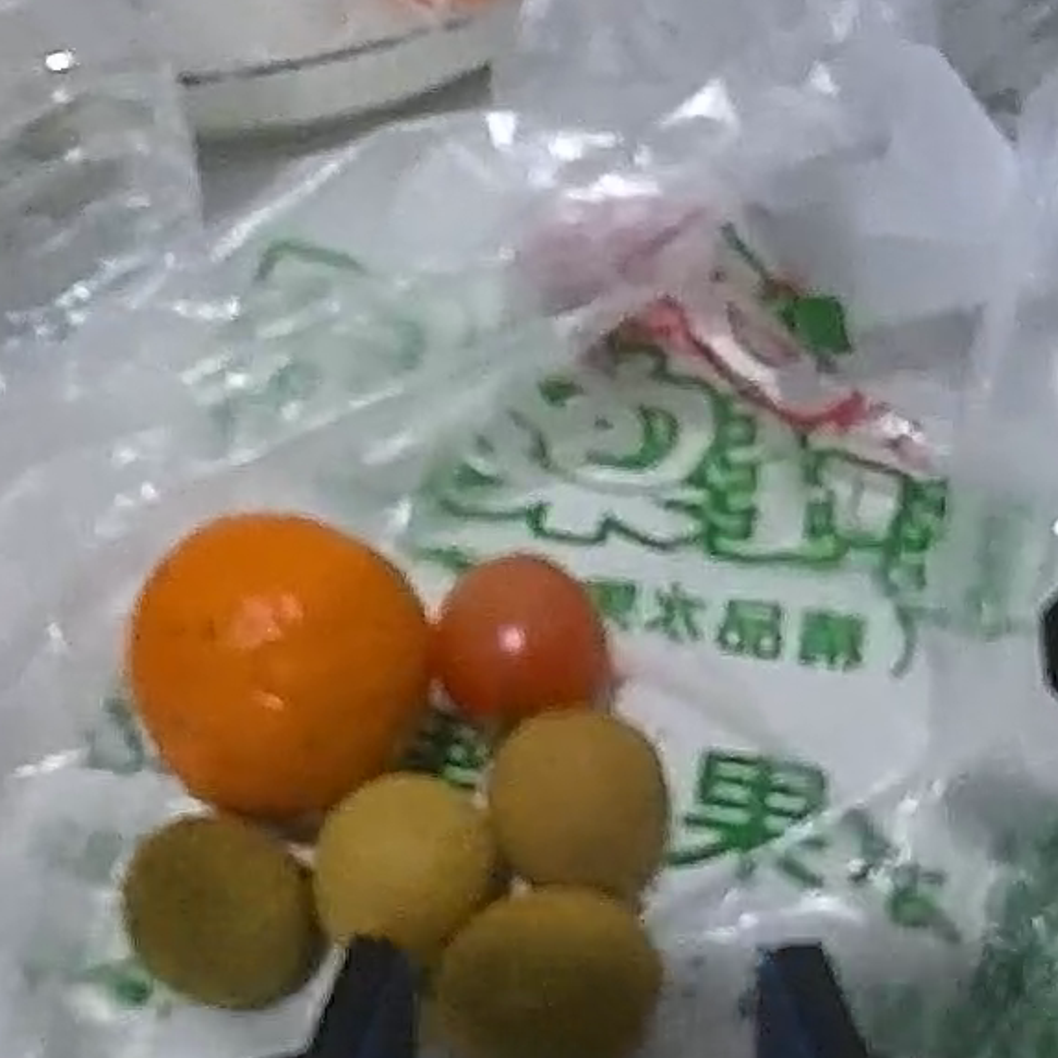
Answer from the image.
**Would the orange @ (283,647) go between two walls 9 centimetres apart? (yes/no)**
Yes

